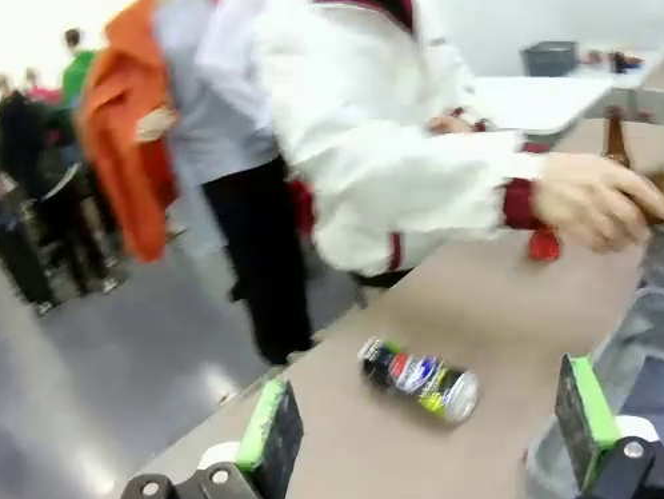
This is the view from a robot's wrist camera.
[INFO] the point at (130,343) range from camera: 7.5 feet
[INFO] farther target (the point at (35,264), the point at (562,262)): The point at (35,264)
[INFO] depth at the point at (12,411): 6.5 feet
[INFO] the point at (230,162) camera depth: 3.9 feet
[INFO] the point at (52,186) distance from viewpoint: 8.2 feet
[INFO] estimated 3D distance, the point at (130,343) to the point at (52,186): 3.5 feet
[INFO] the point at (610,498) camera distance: 0.2 feet
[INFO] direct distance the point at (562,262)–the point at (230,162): 2.8 feet
